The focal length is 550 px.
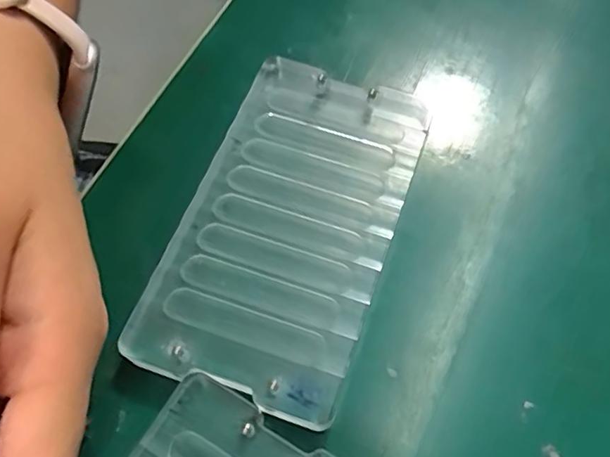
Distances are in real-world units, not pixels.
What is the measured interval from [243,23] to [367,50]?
5.5cm

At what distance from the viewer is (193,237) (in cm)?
18.5

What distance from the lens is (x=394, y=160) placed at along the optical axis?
0.653 ft

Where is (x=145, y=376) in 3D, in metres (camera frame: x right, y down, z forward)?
(-0.050, 0.047, 0.177)

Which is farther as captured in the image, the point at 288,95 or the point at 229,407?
the point at 288,95

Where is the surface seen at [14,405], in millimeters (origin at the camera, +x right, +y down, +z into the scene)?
(-66, 40, 131)

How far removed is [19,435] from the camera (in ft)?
0.43

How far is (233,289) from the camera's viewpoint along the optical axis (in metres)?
0.18

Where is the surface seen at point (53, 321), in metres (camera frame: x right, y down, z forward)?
(-0.058, 0.022, 0.132)

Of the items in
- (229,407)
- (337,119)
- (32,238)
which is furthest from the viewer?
(337,119)

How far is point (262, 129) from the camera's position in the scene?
20.5 cm

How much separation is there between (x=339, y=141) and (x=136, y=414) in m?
0.11

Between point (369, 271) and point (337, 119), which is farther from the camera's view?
point (337, 119)

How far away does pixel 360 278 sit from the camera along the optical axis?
0.18 metres

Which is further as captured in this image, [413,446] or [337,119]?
[337,119]

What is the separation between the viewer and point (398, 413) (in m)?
0.17

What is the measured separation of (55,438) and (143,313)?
51 mm

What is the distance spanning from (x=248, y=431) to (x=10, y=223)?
0.08m

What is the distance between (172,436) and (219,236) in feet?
0.21

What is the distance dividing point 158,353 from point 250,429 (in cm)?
3.6

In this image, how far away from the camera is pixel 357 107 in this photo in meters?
0.21

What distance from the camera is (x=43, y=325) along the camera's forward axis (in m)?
0.13

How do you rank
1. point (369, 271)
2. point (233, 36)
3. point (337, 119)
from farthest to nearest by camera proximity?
point (233, 36) > point (337, 119) > point (369, 271)
